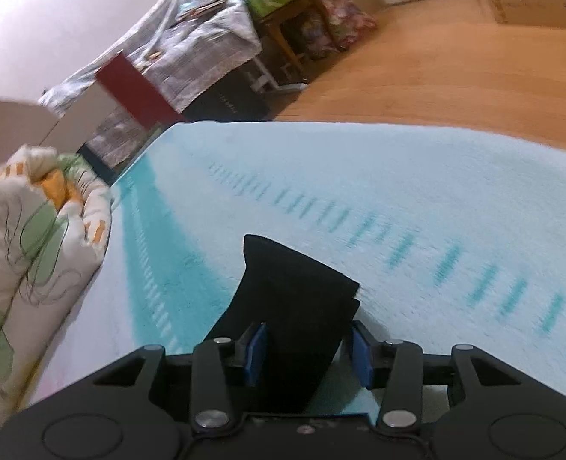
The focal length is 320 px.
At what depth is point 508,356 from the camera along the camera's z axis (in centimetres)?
10.4

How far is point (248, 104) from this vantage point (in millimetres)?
1527

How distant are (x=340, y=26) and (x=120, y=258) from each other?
5.659ft

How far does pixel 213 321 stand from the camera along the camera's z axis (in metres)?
0.23

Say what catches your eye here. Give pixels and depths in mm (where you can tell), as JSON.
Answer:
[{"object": "cluttered covered table", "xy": [188, 50], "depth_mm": 1149}, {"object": "wooden floor", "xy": [448, 80], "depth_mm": 894}, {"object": "sheet", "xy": [427, 208], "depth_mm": 182}, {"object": "pants", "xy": [294, 298]}]

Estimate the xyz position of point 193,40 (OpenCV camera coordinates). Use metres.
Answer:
(-0.393, -0.810, 1.150)

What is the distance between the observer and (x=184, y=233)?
36.3 cm

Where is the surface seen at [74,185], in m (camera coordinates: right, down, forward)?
(-0.576, -0.130, 0.735)

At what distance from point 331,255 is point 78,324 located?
17.91 inches

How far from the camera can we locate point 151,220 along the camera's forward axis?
47.1cm

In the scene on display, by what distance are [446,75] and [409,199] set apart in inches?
40.30

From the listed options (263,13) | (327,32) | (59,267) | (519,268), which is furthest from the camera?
(327,32)

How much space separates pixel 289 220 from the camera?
258 mm

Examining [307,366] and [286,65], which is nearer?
[307,366]

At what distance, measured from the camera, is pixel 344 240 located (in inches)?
8.18

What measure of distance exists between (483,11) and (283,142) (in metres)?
1.71

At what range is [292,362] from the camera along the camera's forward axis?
139mm

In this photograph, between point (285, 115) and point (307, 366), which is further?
point (285, 115)
